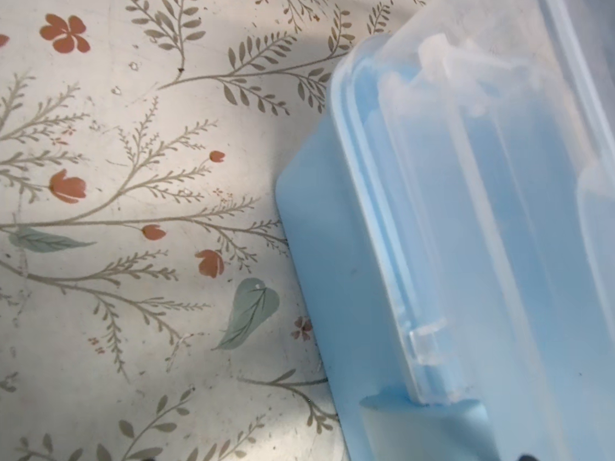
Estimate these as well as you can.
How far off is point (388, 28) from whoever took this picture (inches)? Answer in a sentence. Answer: Point (388, 28) is at a depth of 10.5 inches.
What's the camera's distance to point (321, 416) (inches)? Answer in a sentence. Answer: By my estimate, point (321, 416) is 6.3 inches from the camera.
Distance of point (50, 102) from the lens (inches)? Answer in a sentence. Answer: Point (50, 102) lies at roughly 6.0 inches from the camera.
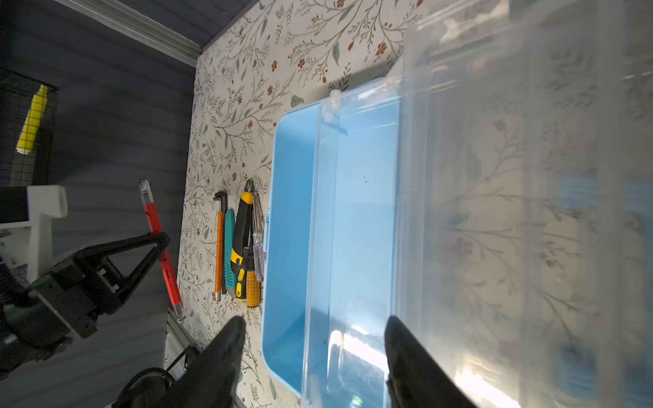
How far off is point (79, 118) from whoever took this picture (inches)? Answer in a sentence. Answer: Point (79, 118) is at a depth of 21.4 inches.
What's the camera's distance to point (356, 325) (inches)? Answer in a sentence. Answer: By my estimate, point (356, 325) is 10.0 inches from the camera.
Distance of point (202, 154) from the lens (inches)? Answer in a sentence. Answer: Point (202, 154) lies at roughly 23.7 inches from the camera.
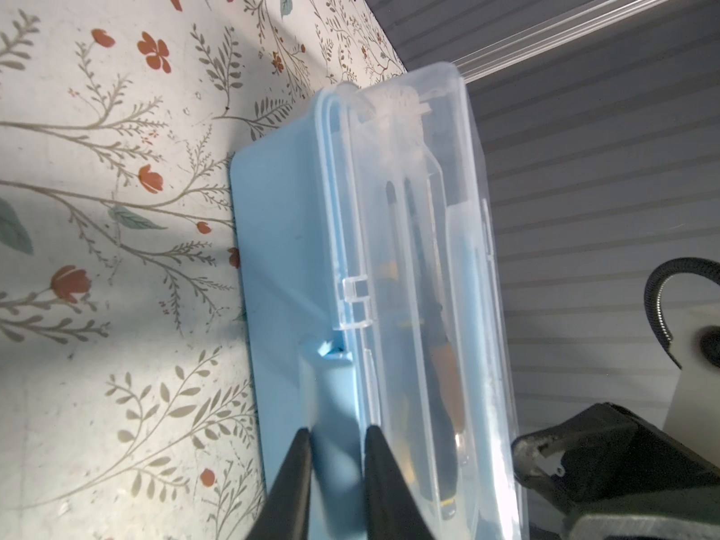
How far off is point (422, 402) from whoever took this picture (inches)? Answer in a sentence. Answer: Point (422, 402) is at a depth of 5.3 inches.
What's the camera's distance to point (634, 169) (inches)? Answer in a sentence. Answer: By my estimate, point (634, 169) is 23.3 inches from the camera.
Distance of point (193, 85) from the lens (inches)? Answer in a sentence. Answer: Point (193, 85) lies at roughly 6.2 inches from the camera.
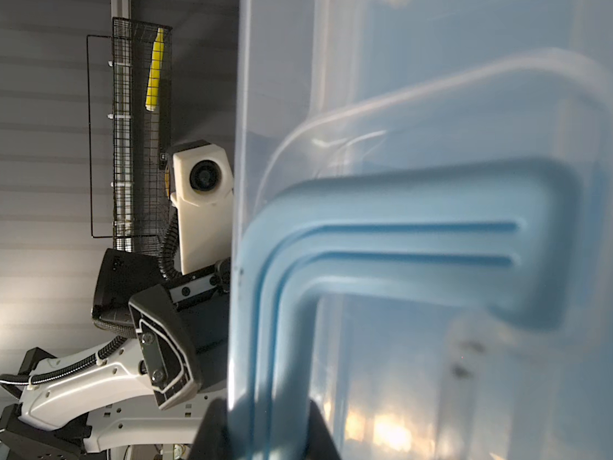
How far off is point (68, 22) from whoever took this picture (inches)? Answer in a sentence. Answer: Point (68, 22) is at a depth of 24.5 inches.
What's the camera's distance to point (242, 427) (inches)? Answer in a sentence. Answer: By my estimate, point (242, 427) is 2.9 inches from the camera.
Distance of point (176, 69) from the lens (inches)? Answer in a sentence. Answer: Point (176, 69) lies at roughly 26.9 inches from the camera.
